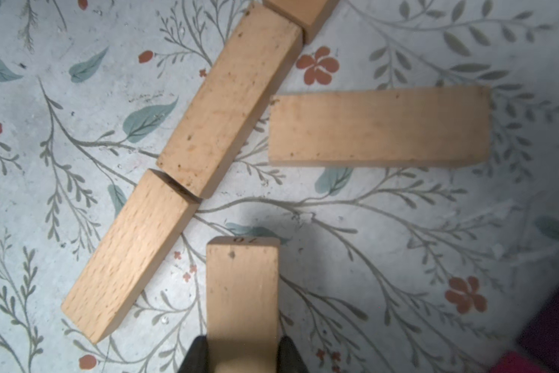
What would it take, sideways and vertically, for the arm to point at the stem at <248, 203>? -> Just 0.0 cm to the right and 3.8 cm up.
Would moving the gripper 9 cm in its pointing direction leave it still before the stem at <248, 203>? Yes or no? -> no
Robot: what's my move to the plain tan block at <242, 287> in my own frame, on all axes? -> It needs 0.2 cm to the left, 2.9 cm up and 0.1 cm forward.
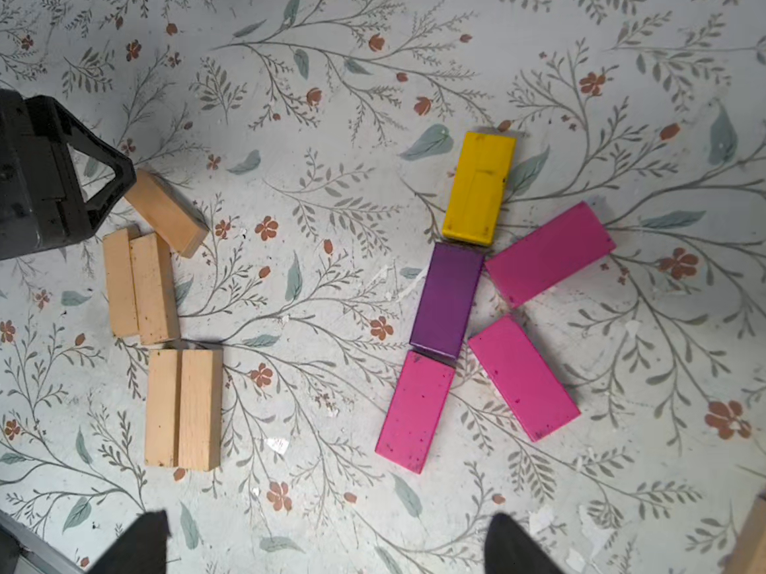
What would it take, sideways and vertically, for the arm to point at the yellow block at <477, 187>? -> Just 8.5 cm to the right and 2.0 cm up.
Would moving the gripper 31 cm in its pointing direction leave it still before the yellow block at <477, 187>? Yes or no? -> no
